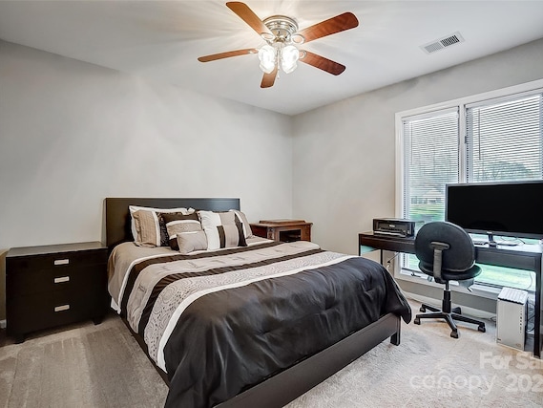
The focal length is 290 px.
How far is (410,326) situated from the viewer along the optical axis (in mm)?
2812

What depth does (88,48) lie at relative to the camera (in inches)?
111

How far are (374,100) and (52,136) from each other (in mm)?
3811

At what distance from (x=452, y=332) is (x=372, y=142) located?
241cm

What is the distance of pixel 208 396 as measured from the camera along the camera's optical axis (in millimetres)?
1298

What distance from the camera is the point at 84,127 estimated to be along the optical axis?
10.3 ft

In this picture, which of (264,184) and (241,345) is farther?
(264,184)

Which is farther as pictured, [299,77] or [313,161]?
[313,161]

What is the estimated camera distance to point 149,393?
5.98ft

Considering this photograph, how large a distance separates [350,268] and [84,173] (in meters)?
2.90

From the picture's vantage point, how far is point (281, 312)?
1.62m

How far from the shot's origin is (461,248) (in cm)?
256

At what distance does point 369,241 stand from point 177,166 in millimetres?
2625

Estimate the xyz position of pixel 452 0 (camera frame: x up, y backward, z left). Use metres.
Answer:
(1.50, -2.12, -1.34)

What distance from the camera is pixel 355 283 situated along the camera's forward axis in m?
2.08

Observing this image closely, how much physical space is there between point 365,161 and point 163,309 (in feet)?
10.7

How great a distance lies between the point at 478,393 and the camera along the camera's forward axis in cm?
184

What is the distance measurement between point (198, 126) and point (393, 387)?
3592 millimetres

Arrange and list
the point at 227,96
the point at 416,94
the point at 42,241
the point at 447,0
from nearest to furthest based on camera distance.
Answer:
the point at 447,0 < the point at 42,241 < the point at 416,94 < the point at 227,96

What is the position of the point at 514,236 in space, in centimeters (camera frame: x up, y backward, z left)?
(-29, -260, -220)

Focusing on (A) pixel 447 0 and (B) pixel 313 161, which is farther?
(B) pixel 313 161

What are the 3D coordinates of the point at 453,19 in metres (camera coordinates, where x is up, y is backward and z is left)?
(1.50, -2.34, -1.49)

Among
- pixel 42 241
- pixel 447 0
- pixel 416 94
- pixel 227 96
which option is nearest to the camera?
pixel 447 0
